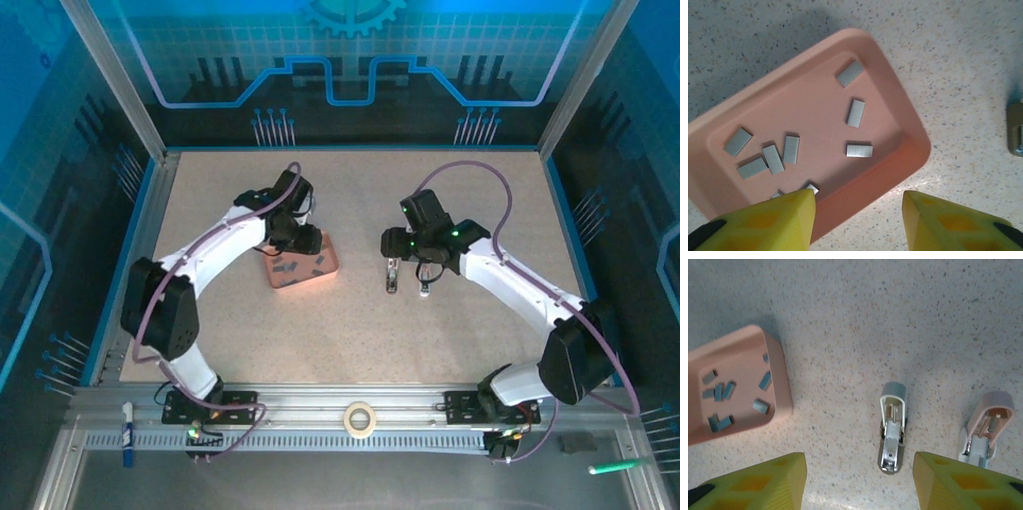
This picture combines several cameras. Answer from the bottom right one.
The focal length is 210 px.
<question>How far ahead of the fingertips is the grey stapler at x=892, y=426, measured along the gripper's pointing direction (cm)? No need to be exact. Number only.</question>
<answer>10</answer>
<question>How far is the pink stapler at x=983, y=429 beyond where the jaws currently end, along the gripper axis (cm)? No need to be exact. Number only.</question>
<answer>8</answer>
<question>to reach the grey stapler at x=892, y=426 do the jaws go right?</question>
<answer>Yes.</answer>
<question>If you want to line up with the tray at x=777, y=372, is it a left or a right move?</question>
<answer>left</answer>
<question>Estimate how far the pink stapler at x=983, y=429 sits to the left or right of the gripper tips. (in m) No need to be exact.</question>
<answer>right 0.11</answer>
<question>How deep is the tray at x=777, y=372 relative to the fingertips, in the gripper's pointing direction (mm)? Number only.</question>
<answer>171</answer>
